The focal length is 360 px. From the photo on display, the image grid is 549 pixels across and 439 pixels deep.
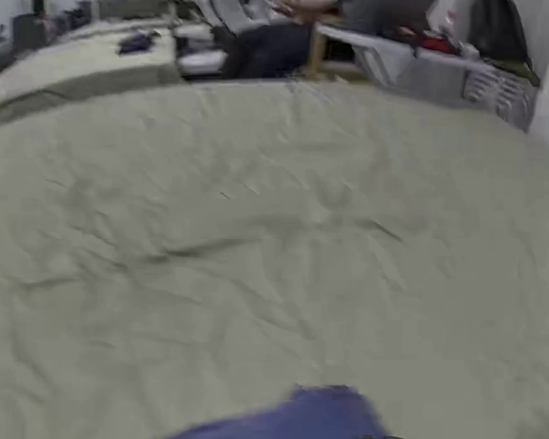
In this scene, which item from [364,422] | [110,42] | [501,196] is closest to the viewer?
[364,422]

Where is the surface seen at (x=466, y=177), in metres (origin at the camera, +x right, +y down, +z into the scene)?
(0.354, -0.091, 0.608)

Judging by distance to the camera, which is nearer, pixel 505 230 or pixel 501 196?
pixel 505 230

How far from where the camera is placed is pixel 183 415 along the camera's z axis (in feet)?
0.807

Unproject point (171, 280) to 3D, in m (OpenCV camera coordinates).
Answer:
(-0.108, 0.058, 0.364)

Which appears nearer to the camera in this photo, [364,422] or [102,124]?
[364,422]

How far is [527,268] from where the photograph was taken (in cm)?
39.1

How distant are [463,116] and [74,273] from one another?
3.539 ft

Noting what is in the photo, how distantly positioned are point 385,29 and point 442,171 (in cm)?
83.5

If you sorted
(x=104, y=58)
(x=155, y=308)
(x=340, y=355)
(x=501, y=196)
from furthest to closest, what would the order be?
1. (x=104, y=58)
2. (x=501, y=196)
3. (x=155, y=308)
4. (x=340, y=355)

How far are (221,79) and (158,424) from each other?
1.925m

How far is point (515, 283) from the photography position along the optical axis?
0.366 meters

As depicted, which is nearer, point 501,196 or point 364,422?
point 364,422

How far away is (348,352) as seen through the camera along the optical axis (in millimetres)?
293

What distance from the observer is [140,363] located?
282 mm

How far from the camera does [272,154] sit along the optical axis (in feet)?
2.015

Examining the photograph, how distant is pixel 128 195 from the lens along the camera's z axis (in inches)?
19.51

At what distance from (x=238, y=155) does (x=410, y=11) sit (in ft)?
3.158

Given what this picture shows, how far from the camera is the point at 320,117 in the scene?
789 millimetres

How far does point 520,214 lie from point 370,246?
0.317m

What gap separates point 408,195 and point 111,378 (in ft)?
1.520

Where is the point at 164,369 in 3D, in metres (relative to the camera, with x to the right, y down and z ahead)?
(-0.099, 0.119, 0.279)

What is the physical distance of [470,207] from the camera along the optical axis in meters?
0.511
